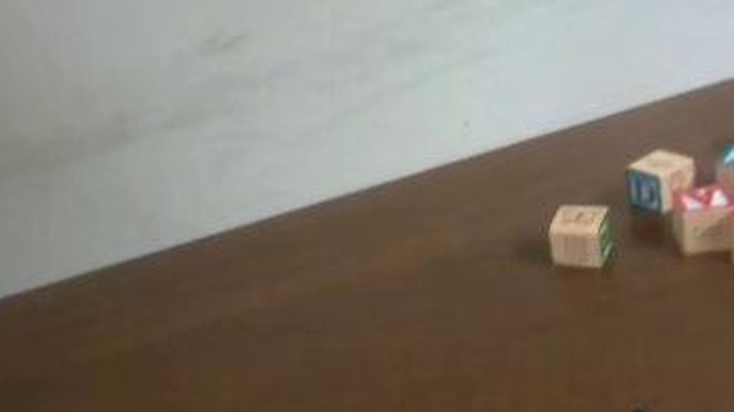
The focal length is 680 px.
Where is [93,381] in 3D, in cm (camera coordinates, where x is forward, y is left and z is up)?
(48.1, 20.3, -13.0)

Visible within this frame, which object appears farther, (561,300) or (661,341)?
(561,300)

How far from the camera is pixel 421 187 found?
0.625 m

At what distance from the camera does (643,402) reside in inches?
13.95

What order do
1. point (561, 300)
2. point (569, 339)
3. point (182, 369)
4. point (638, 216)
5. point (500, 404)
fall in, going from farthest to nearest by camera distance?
point (638, 216)
point (182, 369)
point (561, 300)
point (569, 339)
point (500, 404)

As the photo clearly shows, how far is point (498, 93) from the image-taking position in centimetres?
63.0

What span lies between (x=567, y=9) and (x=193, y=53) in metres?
0.323

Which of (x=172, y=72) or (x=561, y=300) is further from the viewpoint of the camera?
(x=172, y=72)

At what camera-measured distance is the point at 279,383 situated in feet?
1.412

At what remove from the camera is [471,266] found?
1.623ft

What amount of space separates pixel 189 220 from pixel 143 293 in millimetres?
89

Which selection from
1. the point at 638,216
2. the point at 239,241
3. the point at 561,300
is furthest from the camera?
the point at 239,241

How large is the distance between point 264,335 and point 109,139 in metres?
0.243

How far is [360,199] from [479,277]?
18.3 centimetres

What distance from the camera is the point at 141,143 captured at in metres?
0.594

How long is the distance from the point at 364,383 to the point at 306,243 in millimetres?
195

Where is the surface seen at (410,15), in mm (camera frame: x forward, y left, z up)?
(586, -35, 162)

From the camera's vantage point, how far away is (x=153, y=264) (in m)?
0.622

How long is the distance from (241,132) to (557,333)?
32.7cm

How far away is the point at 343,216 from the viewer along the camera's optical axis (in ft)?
2.005

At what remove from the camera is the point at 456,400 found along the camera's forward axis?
1.259 ft

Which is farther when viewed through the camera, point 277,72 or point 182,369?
point 277,72

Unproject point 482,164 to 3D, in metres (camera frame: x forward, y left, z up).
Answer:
(0.635, -0.102, 0.038)
